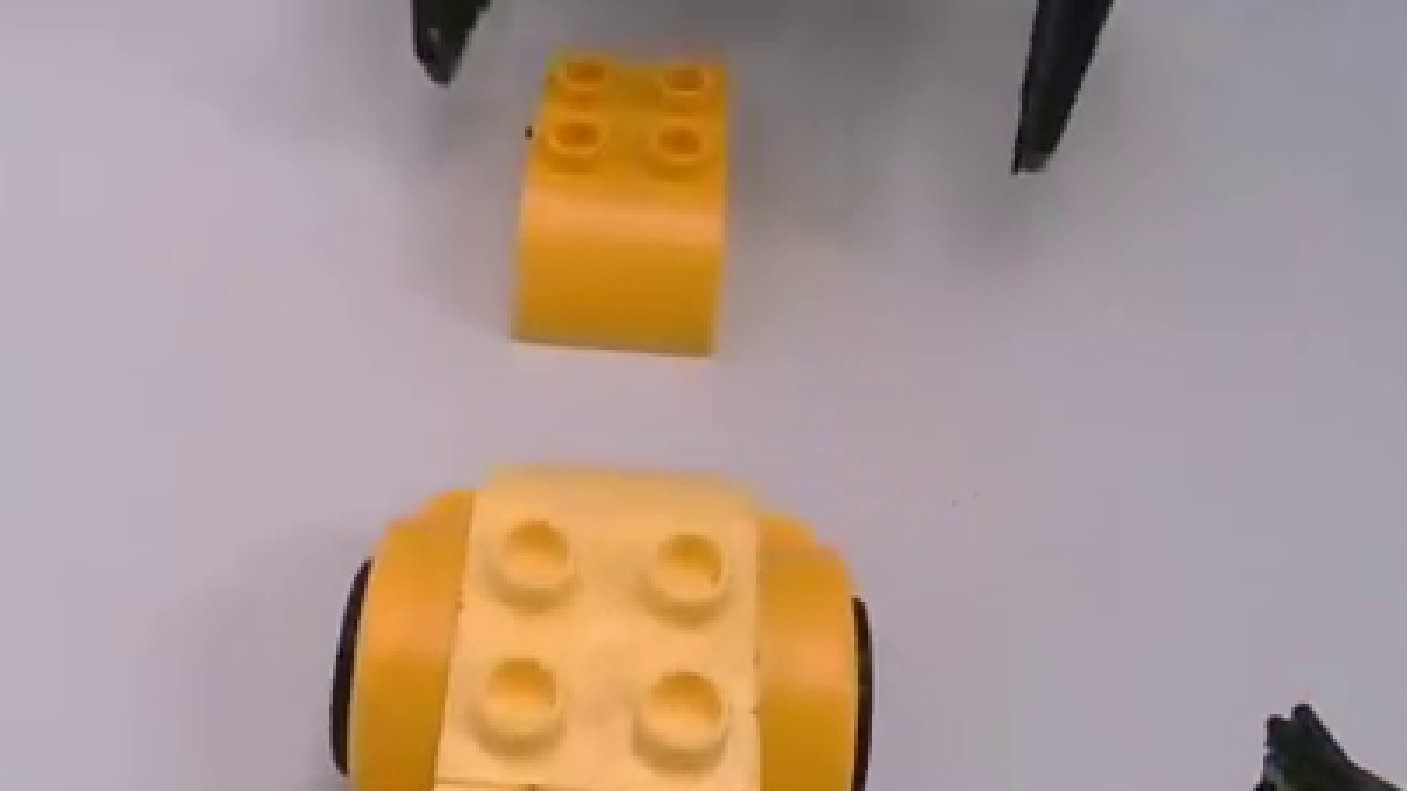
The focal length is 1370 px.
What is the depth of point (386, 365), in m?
0.217
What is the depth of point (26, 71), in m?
0.265
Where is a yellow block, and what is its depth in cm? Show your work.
Pixel: (621, 236)
Opposite edges: (524, 197), (727, 211)
Size in pixels = sqrt((727 - 524)^2 + (211 - 197)^2) = 203 px
Physical size ≈ 3.1 cm
Distance = focal length * physical size / size in pixels = 1370 * 3.1 / 203 = 20.9 cm
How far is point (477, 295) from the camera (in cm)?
22.7
